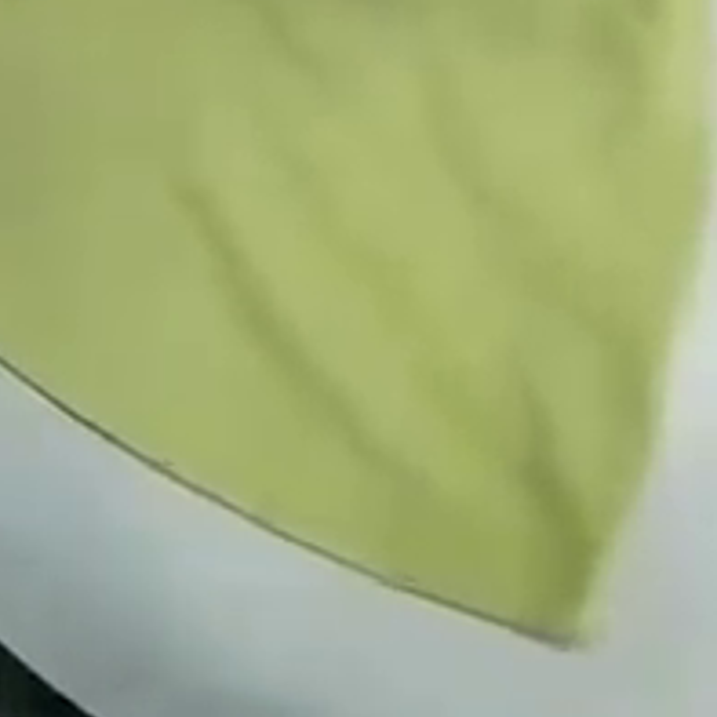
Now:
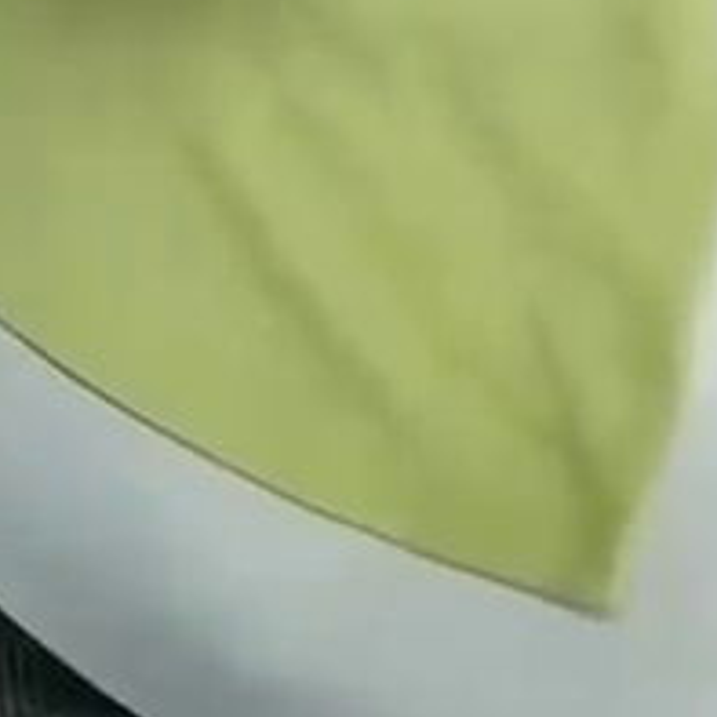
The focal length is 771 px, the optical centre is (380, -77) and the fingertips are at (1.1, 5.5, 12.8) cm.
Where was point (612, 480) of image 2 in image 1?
[586, 515]
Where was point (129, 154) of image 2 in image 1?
[118, 182]
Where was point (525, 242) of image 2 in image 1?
[505, 282]
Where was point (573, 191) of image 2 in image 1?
[553, 231]
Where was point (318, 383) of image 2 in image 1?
[295, 415]
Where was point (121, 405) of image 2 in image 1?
[104, 433]
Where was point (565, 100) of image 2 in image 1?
[547, 141]
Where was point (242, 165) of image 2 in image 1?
[228, 196]
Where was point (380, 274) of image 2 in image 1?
[361, 310]
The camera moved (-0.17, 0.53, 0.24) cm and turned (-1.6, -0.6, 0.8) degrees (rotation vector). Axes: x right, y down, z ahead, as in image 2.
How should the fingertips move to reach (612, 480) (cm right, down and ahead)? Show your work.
Same point in image 1: (586, 515)
Lens distortion: significant, but it mostly cancels in the depth
Corrected for the turn = (586, 515) rotated by (1.6, 0.6, -0.8) degrees = (598, 480)
Parallax in x = 598 - 612 = -14 px
Pixels from centre = 598 - 380 = 218 px
Depth = (focal length * move right - pixels from centre * move ahead) / parallax = (771 * (-0.17) - 218 * 0.24) / (-14) = (-131.07 - 52.32) / (-14) = -183.39 / (-14) = 13.1 cm
Right of the camera ~ 5.1 cm
Down from the camera ~ 12.2 cm
Offset = (right, down, depth) - fingertips = (5.1, 12.2, 13.1) - (1.1, 5.5, 12.8) = (4.0, 6.7, 0.3) cm
Between the fingers? no
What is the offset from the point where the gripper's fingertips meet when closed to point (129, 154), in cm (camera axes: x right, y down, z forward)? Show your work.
Same point in image 1: (118, 182)
Lens distortion: too large to triangulate
Depth ~ 21.5 cm
Right of the camera ~ -7.5 cm
Down from the camera ~ 6.9 cm
Offset = (right, down, depth) - fingertips = (-7.5, 6.9, 21.5) - (1.1, 5.5, 12.8) = (-8.6, 1.4, 8.7) cm
Between the fingers? no
